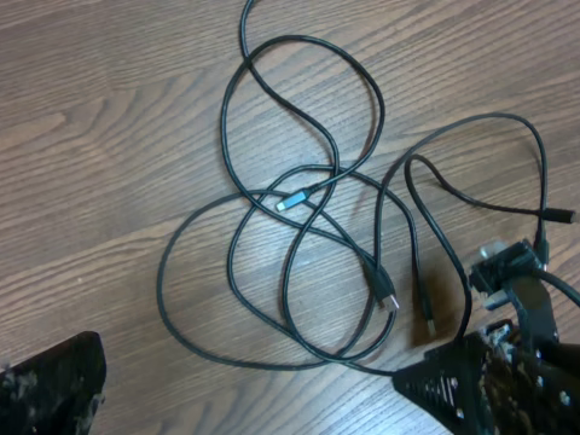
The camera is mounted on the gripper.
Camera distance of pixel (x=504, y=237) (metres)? roughly 0.383m
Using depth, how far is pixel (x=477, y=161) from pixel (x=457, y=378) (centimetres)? roughly 22.3cm
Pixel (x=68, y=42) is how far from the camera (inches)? roughly 14.0in
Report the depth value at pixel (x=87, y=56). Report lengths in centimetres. roughly 35.5cm
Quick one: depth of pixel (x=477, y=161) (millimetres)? roughly 386mm
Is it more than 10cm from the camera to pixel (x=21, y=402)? no
